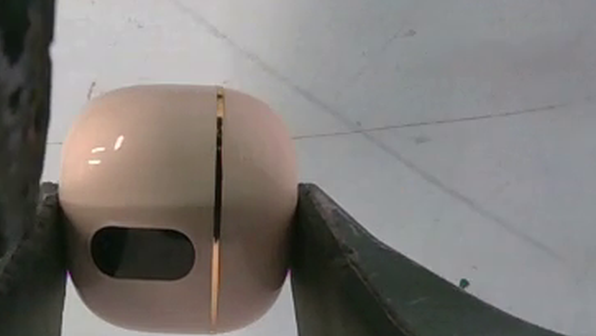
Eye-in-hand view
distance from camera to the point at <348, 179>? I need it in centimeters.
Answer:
26.2 centimeters.
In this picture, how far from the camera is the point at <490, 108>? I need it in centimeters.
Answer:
26.6 centimeters.
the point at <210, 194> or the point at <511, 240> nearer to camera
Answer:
The point at <210, 194>.
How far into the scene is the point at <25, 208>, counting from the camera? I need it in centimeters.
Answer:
7.0 centimeters.
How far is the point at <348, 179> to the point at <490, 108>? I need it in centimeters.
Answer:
5.6 centimeters.
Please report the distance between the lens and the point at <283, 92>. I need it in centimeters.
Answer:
24.7 centimeters.
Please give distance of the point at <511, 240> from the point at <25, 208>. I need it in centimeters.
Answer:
24.1 centimeters.
